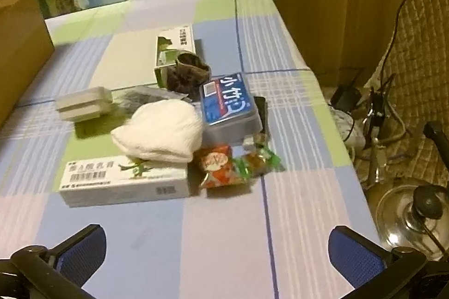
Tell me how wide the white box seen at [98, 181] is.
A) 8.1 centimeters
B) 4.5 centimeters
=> B)
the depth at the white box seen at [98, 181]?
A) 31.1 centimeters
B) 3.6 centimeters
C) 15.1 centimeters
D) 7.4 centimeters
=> A)
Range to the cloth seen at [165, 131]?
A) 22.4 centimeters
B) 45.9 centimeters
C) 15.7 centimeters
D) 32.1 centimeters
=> D)
